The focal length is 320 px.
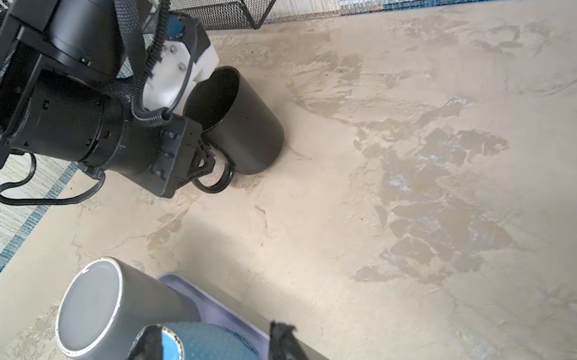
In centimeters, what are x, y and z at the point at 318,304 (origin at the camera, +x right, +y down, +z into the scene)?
(2.2, 10.4, 30.6)

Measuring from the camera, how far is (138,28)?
0.176 metres

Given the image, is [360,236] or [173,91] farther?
[360,236]

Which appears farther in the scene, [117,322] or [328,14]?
[328,14]

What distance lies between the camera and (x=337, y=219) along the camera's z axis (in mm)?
343

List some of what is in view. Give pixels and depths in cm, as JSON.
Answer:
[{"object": "table", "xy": [457, 178], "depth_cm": 32.7}, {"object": "mug", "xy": [239, 118], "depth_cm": 33.1}]

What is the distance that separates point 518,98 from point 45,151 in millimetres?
403

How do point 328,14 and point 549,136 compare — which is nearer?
point 549,136

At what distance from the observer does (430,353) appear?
26.8cm

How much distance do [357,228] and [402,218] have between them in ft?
0.131

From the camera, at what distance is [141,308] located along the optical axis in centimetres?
25.4

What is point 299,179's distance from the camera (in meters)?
0.382

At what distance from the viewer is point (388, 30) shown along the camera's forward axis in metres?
0.458

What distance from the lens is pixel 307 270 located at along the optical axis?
1.068 ft

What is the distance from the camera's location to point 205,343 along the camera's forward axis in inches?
9.07

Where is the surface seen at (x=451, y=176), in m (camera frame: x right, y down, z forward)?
(0.140, -0.004, 0.330)

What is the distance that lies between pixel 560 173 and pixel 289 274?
8.94 inches

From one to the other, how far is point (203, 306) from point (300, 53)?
36.4cm
